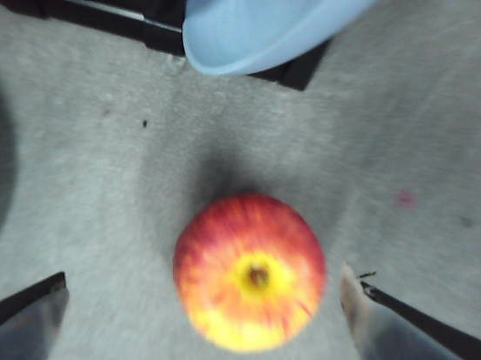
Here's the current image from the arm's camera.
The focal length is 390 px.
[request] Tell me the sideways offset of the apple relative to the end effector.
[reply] right by 0.018 m
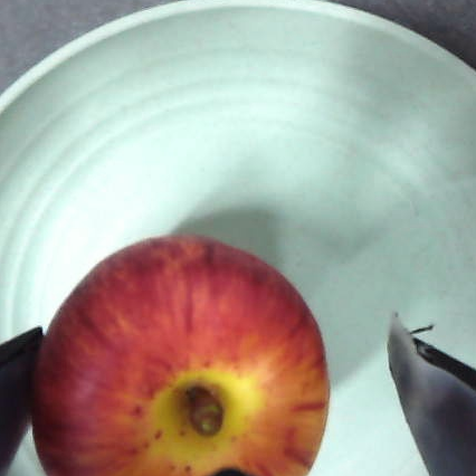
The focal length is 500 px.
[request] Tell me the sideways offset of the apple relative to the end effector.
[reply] left by 0.008 m
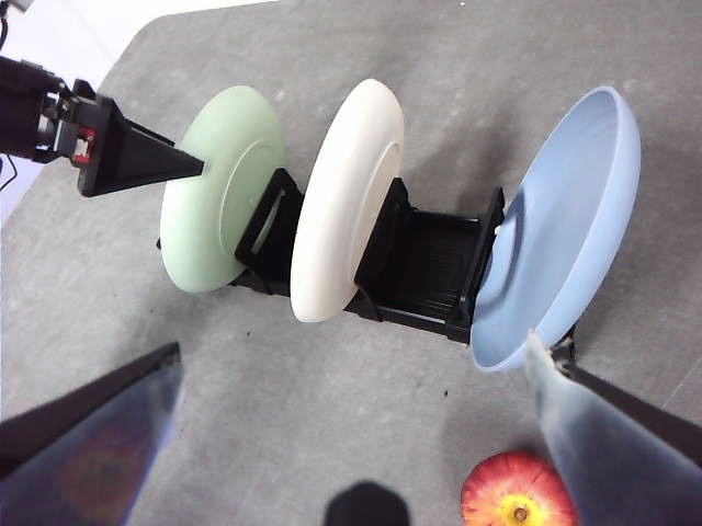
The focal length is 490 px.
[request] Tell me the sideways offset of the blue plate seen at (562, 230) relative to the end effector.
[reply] right by 0.145 m
